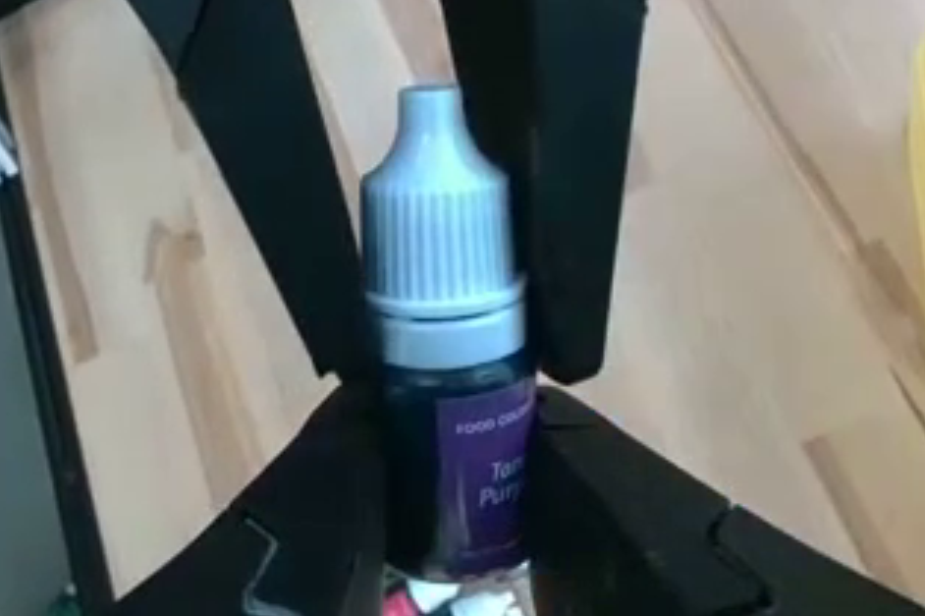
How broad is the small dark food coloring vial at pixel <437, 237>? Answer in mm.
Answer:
~13 millimeters
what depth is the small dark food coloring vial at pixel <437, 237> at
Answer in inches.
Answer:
~3.4 inches
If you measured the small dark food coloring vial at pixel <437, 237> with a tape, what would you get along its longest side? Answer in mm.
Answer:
~47 millimeters
